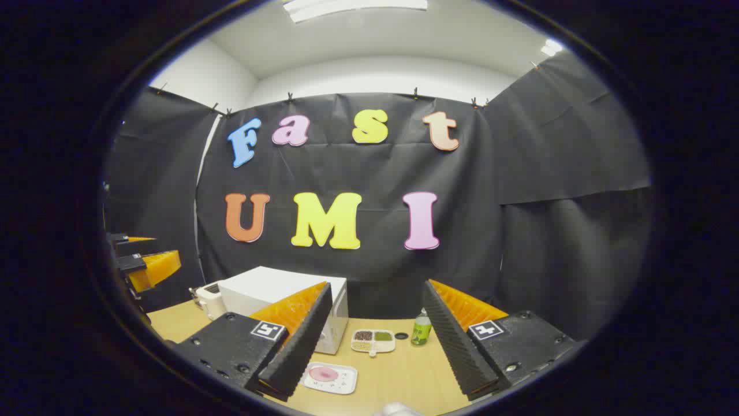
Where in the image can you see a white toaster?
(209, 300)

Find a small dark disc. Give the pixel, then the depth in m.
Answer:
[401, 335], 0.560 m

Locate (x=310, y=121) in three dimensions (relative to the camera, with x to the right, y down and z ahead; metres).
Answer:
(-0.353, -0.599, 0.892)

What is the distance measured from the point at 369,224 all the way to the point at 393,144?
1.560 feet

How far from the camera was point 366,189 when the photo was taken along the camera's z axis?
0.88 meters

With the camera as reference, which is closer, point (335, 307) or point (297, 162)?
point (335, 307)

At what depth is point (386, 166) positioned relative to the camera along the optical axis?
0.88m

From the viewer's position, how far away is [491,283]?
2.544ft

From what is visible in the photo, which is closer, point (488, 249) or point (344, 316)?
point (344, 316)

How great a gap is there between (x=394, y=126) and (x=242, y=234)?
1089 mm

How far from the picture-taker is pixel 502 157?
766mm

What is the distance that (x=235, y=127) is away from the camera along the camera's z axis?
861 millimetres

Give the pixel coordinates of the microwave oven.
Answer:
[275, 296]

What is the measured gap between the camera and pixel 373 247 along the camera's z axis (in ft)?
2.77

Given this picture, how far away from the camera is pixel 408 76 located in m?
0.90

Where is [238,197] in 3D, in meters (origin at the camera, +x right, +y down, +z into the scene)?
(-0.783, -0.103, 0.860)

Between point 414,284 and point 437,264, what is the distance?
0.16 meters

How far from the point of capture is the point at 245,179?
2.838 ft

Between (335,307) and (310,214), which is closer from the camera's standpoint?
(335,307)

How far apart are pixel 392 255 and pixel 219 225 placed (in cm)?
105.8
